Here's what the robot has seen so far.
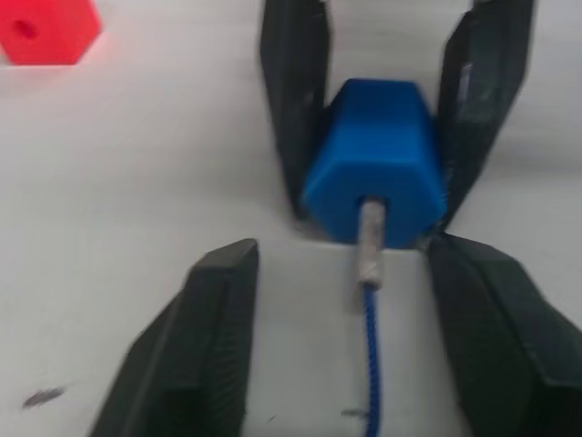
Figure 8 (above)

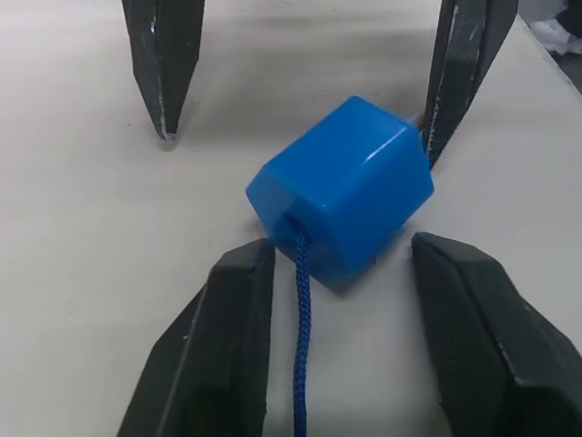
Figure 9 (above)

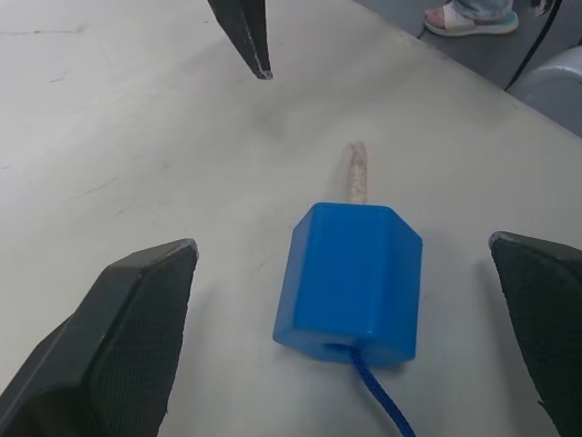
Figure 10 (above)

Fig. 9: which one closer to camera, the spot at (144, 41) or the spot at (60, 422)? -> The spot at (60, 422).
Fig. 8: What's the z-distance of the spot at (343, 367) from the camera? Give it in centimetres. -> 9.0 cm.
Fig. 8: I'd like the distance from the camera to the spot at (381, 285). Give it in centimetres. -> 9.9 cm.
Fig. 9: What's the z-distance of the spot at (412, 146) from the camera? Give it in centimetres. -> 8.6 cm.
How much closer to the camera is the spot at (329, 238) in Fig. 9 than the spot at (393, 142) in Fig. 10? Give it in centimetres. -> 5.3 cm.
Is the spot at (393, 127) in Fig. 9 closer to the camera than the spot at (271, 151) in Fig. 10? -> Yes.
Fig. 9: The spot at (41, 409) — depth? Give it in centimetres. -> 8.6 cm.
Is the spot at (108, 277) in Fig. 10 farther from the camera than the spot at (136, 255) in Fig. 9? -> No.
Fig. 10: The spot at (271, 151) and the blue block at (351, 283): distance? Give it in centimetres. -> 6.9 cm.
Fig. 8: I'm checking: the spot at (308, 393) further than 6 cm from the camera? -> Yes.
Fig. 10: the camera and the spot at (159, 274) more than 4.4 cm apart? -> Yes.
